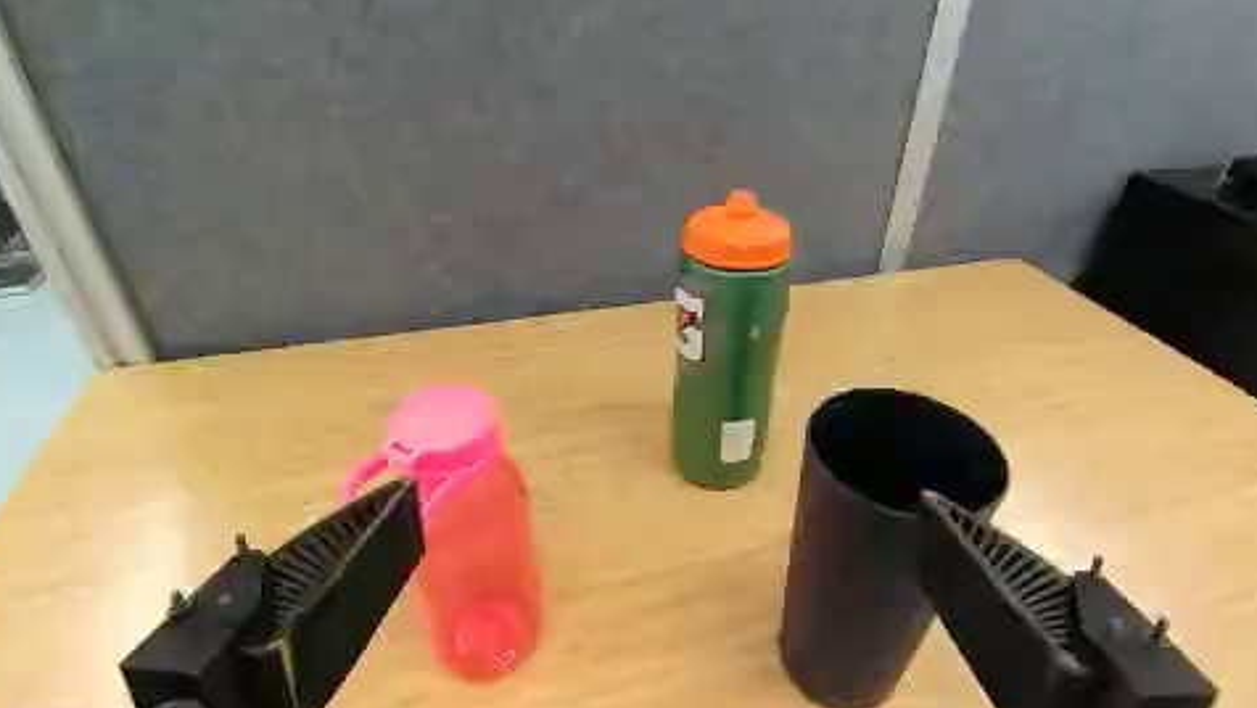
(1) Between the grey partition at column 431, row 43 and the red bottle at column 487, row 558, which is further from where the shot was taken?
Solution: The grey partition is more distant.
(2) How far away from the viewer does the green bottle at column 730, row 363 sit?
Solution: Estimated at 419 mm.
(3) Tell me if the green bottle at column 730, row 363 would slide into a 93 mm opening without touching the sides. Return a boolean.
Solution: True
